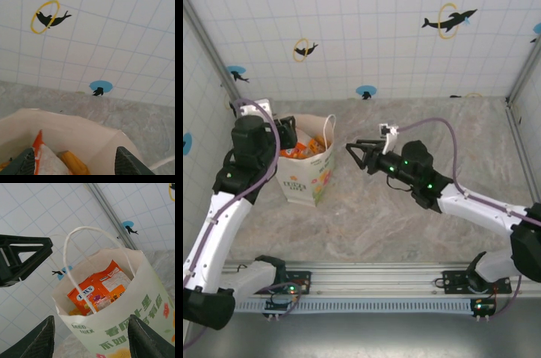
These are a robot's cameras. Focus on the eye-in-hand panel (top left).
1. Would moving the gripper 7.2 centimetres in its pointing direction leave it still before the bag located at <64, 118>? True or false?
True
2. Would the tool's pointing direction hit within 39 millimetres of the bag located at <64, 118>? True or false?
False
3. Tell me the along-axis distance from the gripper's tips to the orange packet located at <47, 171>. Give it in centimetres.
Still 8.0 centimetres.
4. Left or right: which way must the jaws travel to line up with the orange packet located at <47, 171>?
Looks like left.
